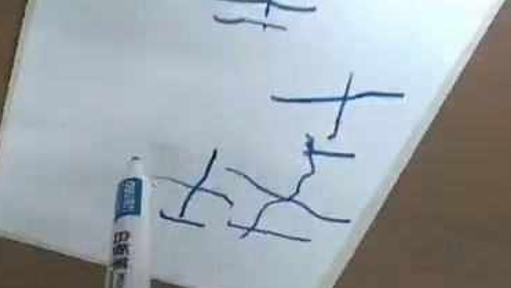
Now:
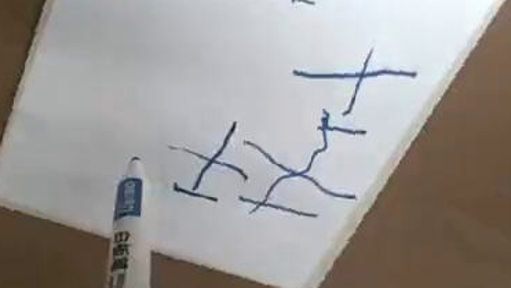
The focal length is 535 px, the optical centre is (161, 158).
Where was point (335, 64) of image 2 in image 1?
[315, 88]
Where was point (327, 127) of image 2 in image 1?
[312, 151]
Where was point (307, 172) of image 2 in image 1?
[296, 197]
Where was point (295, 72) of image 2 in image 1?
[273, 97]
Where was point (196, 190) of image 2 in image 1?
[182, 217]
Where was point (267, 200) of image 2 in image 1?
[257, 225]
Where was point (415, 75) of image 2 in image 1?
[402, 95]
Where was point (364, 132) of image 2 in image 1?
[352, 156]
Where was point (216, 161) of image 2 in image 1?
[200, 188]
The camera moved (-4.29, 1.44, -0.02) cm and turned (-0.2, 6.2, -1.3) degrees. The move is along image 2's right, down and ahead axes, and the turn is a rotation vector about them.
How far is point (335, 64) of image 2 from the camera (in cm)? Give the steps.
Same point in image 1: (315, 88)
Lens distortion: small
Without the rotation = (315, 88) rotated by (0.2, -6.2, 1.3) degrees = (256, 91)
Shift in x = 256 − 335 = -79 px
Pixels from centre = 256 − 161 = 95 px
Depth = (focal length × move right − pixels from centre × move ahead) ÷ shift = (535 × (-4.29) − 95 × (-0.02)) ÷ (-79) = (-2295.15 − (-1.9)) ÷ (-79) = -2293.25 ÷ (-79) = 29.0 cm
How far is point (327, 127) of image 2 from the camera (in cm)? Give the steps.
Same point in image 1: (312, 151)
Lens distortion: small
Without the rotation = (312, 151) rotated by (0.2, -6.2, 1.3) degrees = (251, 152)
Shift in x = 251 − 327 = -76 px
Pixels from centre = 251 − 161 = 90 px
Depth = (focal length × move right − pixels from centre × move ahead) ÷ shift = (535 × (-4.29) − 90 × (-0.02)) ÷ (-76) = (-2295.15 − (-1.8)) ÷ (-76) = -2293.35 ÷ (-76) = 30.2 cm
